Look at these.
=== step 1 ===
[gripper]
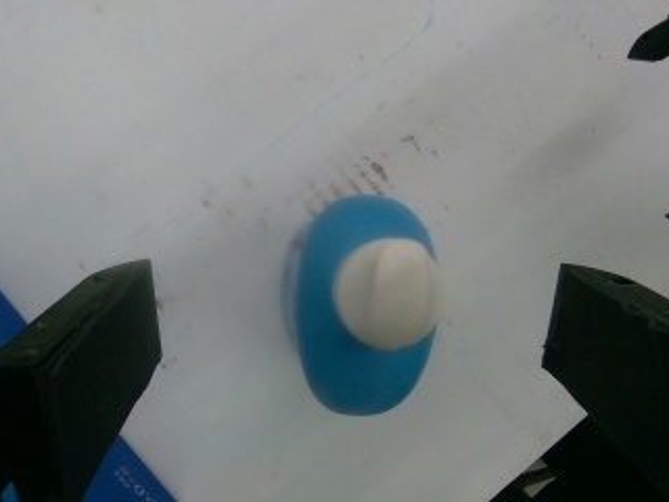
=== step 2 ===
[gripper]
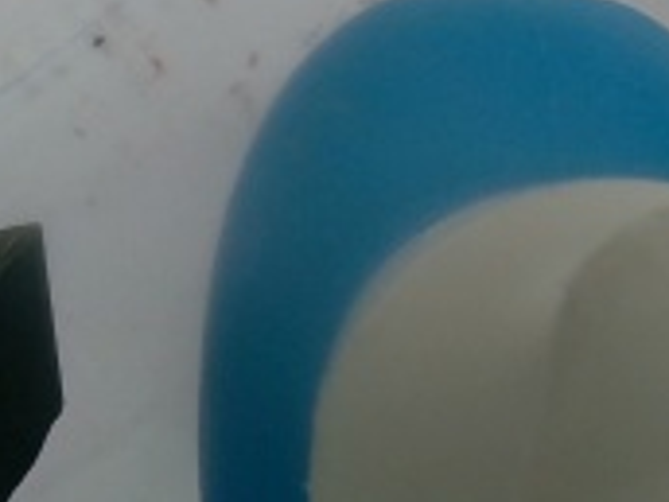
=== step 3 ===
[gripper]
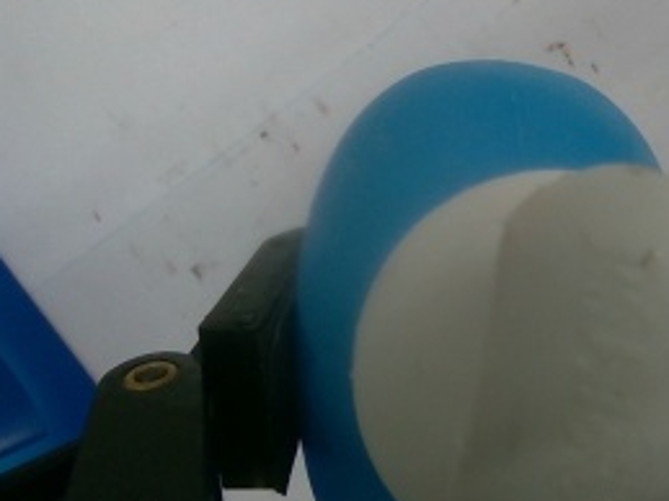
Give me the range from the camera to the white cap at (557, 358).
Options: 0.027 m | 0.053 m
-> 0.053 m
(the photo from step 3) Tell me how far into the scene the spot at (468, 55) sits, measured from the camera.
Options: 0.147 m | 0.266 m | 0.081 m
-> 0.266 m
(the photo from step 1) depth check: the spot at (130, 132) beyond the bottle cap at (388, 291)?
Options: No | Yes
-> Yes
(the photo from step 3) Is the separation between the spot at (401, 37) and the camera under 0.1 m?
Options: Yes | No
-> No
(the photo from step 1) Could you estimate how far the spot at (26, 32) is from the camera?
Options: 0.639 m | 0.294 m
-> 0.294 m
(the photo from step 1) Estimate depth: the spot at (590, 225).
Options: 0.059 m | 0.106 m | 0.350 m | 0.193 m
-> 0.350 m
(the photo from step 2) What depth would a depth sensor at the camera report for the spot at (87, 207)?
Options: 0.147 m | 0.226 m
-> 0.226 m
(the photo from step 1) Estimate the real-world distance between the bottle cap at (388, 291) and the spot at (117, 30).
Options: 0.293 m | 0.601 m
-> 0.293 m
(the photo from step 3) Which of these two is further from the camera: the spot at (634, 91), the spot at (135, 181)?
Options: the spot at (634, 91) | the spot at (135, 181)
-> the spot at (135, 181)
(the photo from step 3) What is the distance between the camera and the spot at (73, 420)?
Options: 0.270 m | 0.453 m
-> 0.270 m
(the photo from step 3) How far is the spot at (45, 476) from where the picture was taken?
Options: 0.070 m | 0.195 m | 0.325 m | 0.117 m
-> 0.070 m
